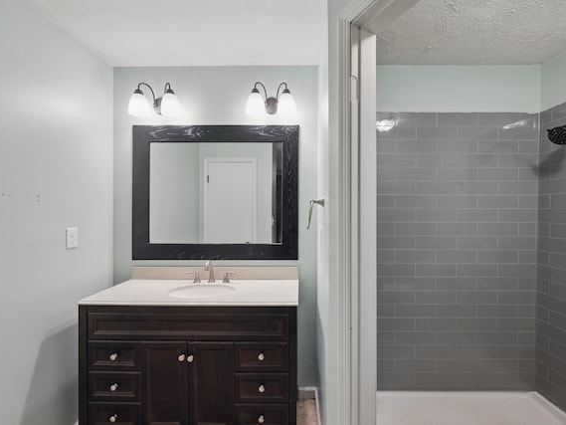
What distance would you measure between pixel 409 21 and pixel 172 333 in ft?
6.41

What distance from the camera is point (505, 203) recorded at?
6.65ft

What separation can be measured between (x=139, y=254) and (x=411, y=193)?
1.86 meters

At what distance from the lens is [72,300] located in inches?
71.4

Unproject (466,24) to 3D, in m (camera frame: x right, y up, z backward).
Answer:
(0.93, 0.95, -1.56)

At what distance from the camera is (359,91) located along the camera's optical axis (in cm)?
111

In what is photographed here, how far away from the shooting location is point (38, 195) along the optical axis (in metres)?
1.59

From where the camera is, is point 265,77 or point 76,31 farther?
point 265,77

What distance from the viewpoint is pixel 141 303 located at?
161 cm

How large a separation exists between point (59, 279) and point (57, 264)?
0.08 metres

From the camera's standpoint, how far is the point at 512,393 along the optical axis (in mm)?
2050

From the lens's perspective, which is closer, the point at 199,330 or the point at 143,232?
the point at 199,330

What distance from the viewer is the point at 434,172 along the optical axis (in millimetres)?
2069

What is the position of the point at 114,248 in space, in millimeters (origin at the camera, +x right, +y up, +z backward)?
(-1127, -241, -2182)

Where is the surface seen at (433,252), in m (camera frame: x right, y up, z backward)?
(1.01, -0.27, -2.08)

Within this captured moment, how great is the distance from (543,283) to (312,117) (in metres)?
1.84

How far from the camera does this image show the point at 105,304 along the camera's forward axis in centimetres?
161

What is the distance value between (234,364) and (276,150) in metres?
1.29

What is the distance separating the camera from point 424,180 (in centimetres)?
208

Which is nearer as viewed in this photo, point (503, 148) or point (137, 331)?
point (137, 331)

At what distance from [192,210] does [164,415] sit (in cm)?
116
